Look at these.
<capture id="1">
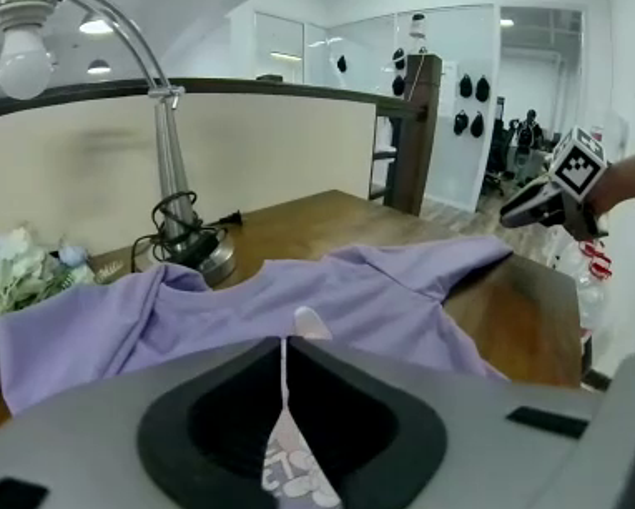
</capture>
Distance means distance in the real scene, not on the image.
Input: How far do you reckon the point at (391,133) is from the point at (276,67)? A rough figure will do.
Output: 2861 millimeters.
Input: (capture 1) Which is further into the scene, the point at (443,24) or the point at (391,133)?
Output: The point at (443,24).
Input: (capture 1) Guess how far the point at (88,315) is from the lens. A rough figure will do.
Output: 195 millimeters.
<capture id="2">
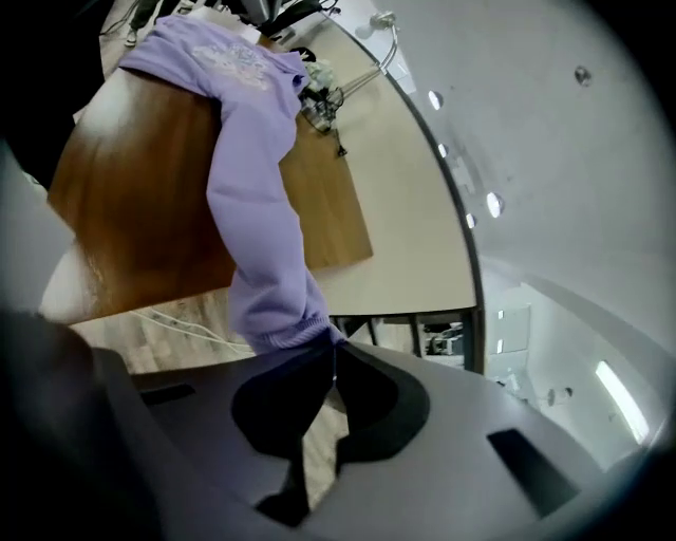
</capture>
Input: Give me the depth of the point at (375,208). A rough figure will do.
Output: 444 millimeters.
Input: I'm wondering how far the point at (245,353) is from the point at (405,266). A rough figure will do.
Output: 918 millimeters.
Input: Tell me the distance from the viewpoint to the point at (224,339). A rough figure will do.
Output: 688 millimeters.
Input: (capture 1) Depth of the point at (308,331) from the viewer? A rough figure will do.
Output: 252 millimeters.
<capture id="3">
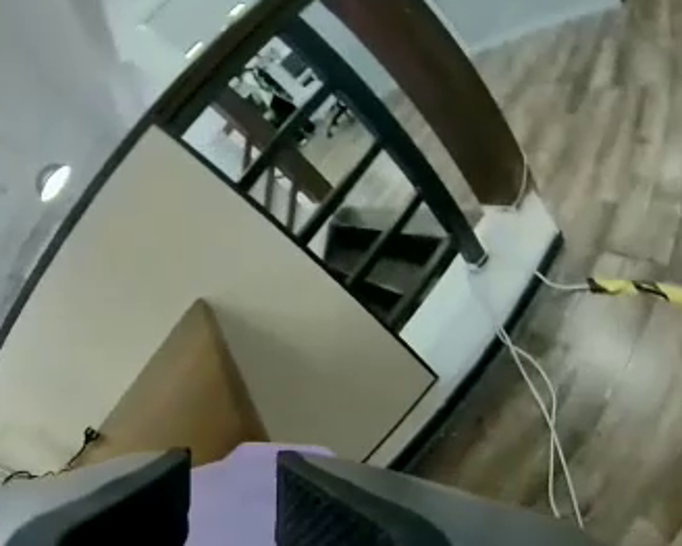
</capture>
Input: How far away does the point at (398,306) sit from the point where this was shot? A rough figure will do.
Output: 877 millimeters.
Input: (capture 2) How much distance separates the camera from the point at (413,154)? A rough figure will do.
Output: 361 millimeters.
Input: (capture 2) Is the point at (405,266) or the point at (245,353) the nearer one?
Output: The point at (405,266).
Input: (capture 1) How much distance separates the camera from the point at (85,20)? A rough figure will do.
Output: 1402 millimeters.
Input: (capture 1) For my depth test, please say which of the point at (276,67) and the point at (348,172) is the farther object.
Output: The point at (276,67).
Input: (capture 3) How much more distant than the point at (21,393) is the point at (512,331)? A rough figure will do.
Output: 544 millimeters.
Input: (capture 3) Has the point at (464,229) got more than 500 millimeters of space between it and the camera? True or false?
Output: True.
